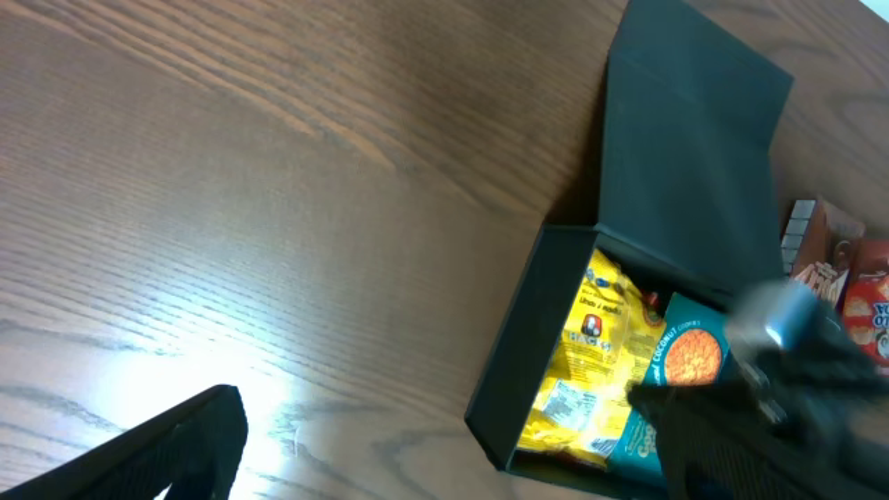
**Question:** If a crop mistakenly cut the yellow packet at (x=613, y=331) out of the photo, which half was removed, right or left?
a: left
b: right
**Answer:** b: right

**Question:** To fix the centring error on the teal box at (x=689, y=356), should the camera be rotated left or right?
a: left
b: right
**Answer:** b: right

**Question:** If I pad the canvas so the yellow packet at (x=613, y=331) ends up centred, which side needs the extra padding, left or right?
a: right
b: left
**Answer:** a: right

